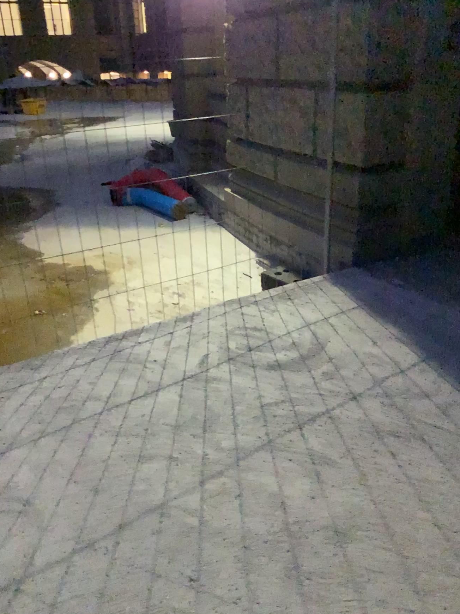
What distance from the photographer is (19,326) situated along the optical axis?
3.81 m

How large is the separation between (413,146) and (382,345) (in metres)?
1.62

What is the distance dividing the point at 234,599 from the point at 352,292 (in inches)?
88.2

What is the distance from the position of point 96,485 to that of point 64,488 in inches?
4.6

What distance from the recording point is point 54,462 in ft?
7.22

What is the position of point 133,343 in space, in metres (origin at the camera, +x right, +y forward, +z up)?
(-0.53, 3.06, -0.20)

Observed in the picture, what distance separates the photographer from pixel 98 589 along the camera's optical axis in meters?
1.68

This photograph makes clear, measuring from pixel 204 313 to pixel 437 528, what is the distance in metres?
1.88

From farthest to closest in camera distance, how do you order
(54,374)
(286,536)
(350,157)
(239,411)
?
(350,157), (54,374), (239,411), (286,536)

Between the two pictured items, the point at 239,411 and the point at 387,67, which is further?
the point at 387,67

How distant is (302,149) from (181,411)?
2.25 m

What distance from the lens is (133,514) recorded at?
193cm

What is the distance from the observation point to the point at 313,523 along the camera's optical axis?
1.86m

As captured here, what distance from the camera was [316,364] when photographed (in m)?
2.77

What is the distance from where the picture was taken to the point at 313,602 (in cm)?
160

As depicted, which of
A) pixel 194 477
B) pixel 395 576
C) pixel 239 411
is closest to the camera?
pixel 395 576

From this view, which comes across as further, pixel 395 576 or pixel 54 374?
pixel 54 374

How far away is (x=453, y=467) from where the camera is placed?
205cm

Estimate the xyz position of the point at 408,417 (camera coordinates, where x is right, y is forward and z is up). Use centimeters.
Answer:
(74, 234, -46)

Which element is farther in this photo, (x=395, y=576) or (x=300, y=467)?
(x=300, y=467)

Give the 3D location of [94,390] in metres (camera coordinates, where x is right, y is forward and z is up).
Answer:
(-0.65, 2.67, -0.40)

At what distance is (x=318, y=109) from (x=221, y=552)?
2.82 meters

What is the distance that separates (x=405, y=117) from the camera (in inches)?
145
